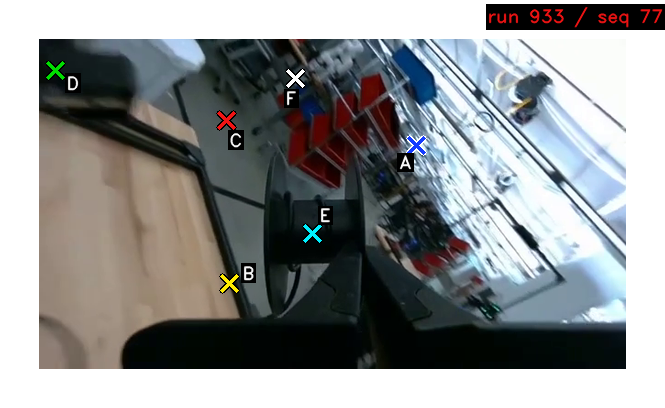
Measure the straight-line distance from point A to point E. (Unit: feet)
Around 15.4 ft
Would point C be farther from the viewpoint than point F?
No
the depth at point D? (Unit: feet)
Around 0.4 ft
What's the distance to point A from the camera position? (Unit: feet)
Around 14.9 ft
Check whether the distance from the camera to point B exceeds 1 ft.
Yes
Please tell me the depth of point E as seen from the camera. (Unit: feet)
Around 0.4 ft
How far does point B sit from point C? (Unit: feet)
Around 9.3 ft
